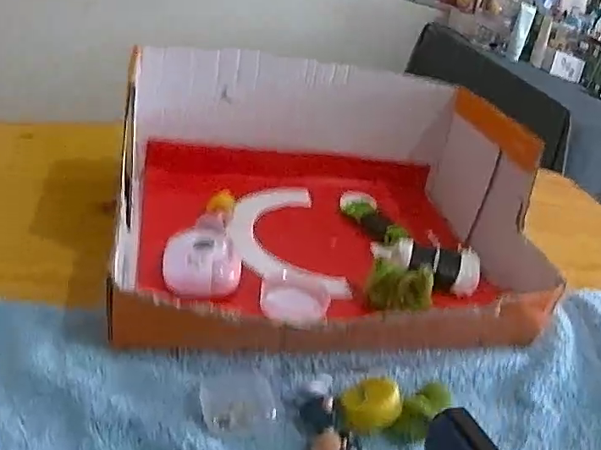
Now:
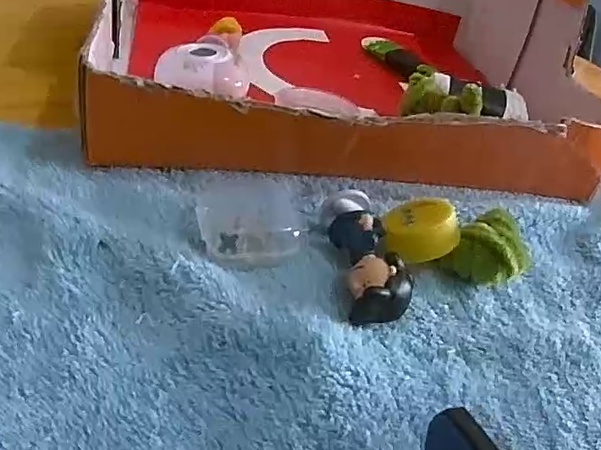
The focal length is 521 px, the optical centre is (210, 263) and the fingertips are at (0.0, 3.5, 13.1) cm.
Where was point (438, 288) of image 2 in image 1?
[383, 444]
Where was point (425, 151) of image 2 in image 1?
[380, 336]
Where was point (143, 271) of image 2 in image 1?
[161, 445]
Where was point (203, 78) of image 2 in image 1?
[204, 276]
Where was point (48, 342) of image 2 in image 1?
out of view
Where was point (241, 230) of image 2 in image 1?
[233, 413]
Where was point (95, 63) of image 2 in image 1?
[120, 282]
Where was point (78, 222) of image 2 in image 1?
[111, 406]
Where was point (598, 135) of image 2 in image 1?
[533, 301]
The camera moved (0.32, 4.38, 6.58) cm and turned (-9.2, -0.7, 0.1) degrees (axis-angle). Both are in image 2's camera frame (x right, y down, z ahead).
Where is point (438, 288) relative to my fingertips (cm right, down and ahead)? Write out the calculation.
In image 1: (383, 444)
Lens distortion: too large to triangulate
Depth ≈ 18.9 cm
Right of the camera ≈ 8.9 cm
Down from the camera ≈ 1.0 cm
Offset = (right, down, depth) − fingertips = (8.9, 1.0, 18.9) − (0.0, 3.5, 13.1) = (8.9, -2.5, 5.8) cm
If I closed now, would that point be between the fingertips? no
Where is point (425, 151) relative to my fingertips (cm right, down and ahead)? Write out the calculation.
In image 1: (380, 336)
Lens distortion: too large to triangulate
Depth ≈ 21.0 cm
Right of the camera ≈ 9.4 cm
Down from the camera ≈ -4.9 cm
Offset = (right, down, depth) − fingertips = (9.4, -4.9, 21.0) − (0.0, 3.5, 13.1) = (9.4, -8.4, 7.9) cm
If I closed now, would that point be between the fingertips? no
